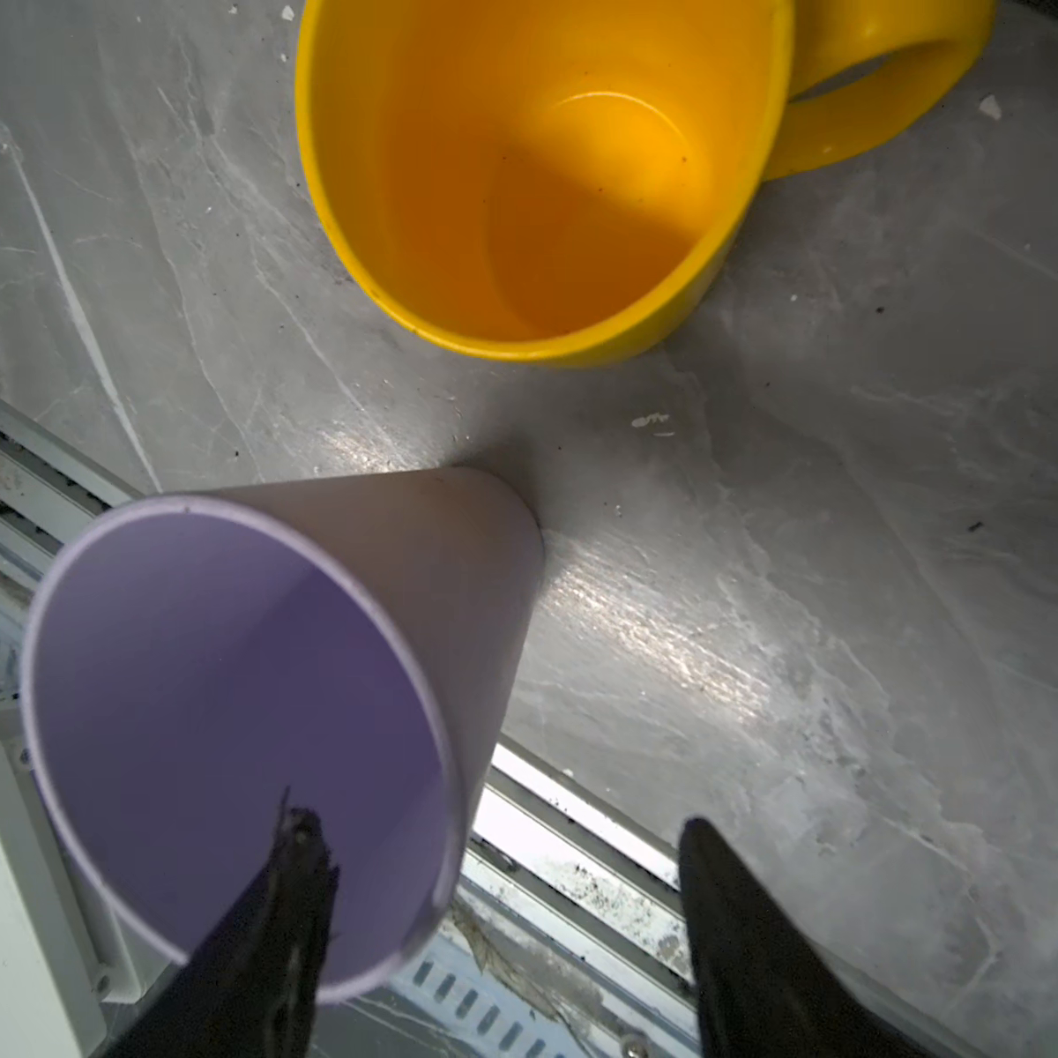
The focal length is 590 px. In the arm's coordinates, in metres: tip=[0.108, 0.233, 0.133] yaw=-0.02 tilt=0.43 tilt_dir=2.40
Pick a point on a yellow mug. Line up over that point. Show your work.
Yellow mug: pixel (539, 148)
Going straight down, the gripper lands at: (604, 598)
Error right in the picture ≈ -0.023 m
Error up in the picture ≈ 0.133 m
Picture right, in the arm's axes = (cos(yaw), sin(yaw)) = (cos(-0.02), sin(-0.02)) = (1.000, -0.020)
Picture up, in the arm's axes = (-sin(yaw), cos(yaw)) = (0.020, 1.000)
Move = error right · picture right + error up · picture up = -0.023 · (1.000, -0.020) + 0.133 · (0.020, 1.000) = (-0.020, 0.133) m
New position = tip + move = (0.108, 0.233) + (-0.020, 0.133) = (0.088, 0.366) m
Length of the move = √((-0.020)² + 0.133²) = 0.134 m
Lined up before moving (within 0.02 m)? 0.134 ≥ 0.02, so no
